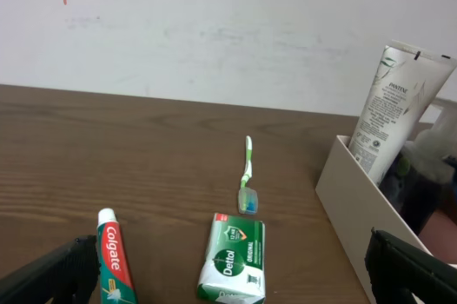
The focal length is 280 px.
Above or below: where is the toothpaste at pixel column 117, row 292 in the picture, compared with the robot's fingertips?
In the picture, the toothpaste at pixel column 117, row 292 is below the robot's fingertips.
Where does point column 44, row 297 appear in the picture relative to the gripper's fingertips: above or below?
Point column 44, row 297 appears below the gripper's fingertips in the picture.
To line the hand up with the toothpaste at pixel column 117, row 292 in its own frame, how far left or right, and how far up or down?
Go 88 mm left and 131 mm down.
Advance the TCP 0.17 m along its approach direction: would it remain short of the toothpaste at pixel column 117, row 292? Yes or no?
No.
